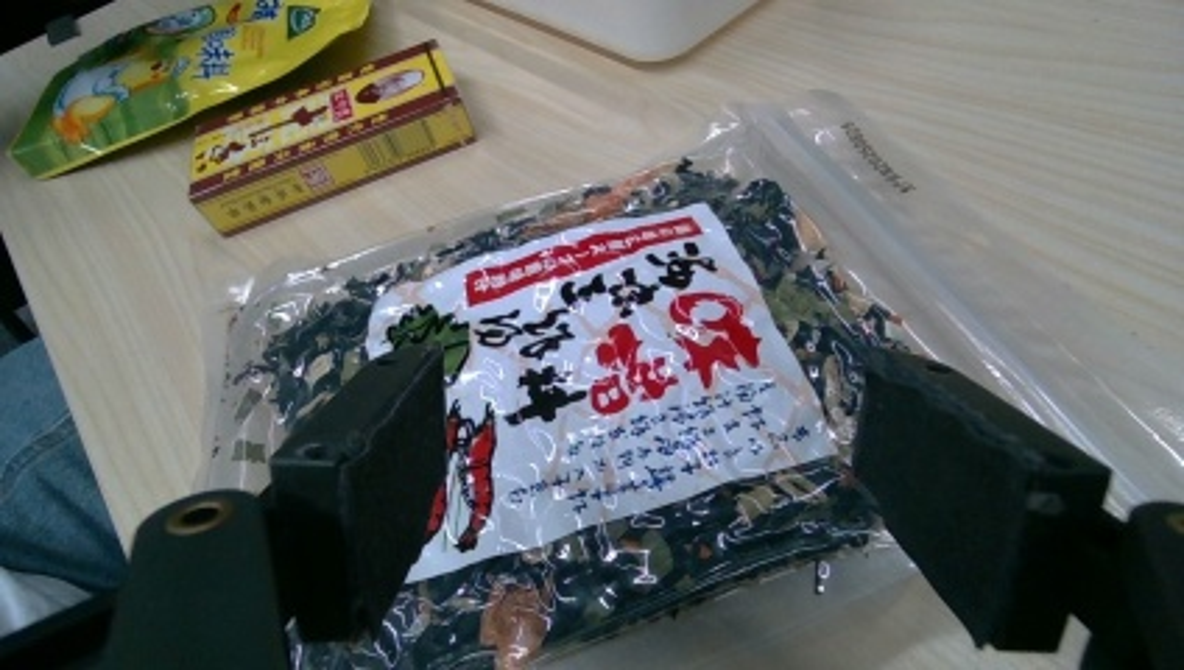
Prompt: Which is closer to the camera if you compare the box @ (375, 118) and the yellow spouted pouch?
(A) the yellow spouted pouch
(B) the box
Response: B

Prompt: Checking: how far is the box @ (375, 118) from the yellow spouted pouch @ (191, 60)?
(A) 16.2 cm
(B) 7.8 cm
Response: A

